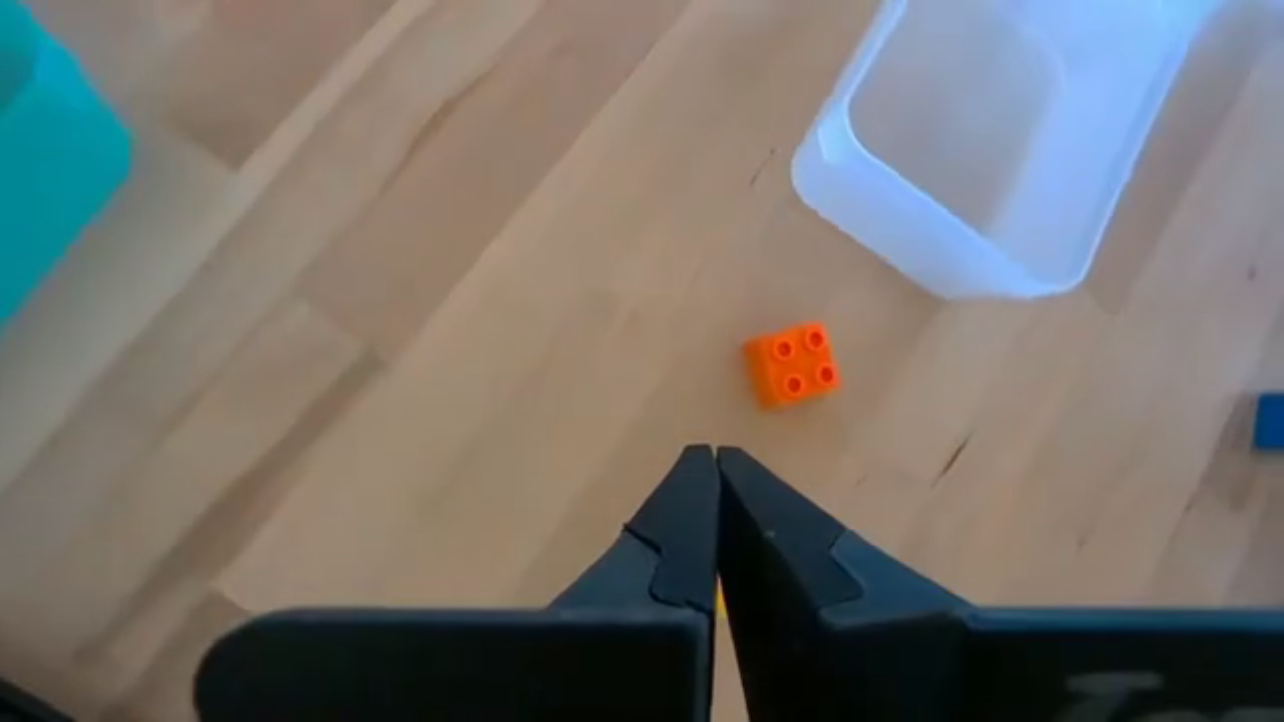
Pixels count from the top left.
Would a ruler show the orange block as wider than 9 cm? no
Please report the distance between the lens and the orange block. The orange block sits about 28.5 cm away.
